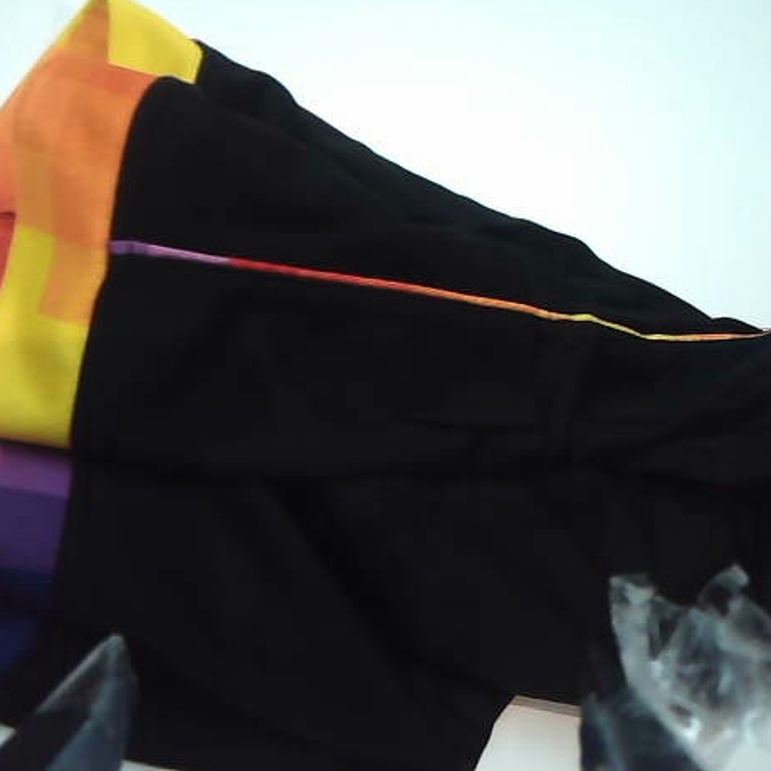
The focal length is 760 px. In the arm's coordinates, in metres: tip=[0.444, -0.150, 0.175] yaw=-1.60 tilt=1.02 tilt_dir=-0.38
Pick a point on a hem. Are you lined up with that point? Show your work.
Hem: pixel (0, 353)
Where the gripper would land if it went straight down: (136, 688)
Offset right in the image ≈ -0.049 m
Offset up in the image ≈ 0.080 m
Image right, in the arm's axes = (cos(yaw), sin(yaw)) = (cos(-1.60), sin(-1.60)) = (-0.029, -1.000)
Image up, in the arm's axes = (-sin(yaw), cos(yaw)) = (1.000, -0.029)
Move = offset right × image right + offset up × image up = -0.049 × (-0.029, -1.000) + 0.080 × (1.000, -0.029) = (0.081, 0.047) m
New position = tip + move = (0.444, -0.150) + (0.081, 0.047) = (0.525, -0.103) m
Length of the move = √(0.081² + 0.047²) = 0.094 m
Lined up (within 0.02 m)? 0.094 ≥ 0.02, so no
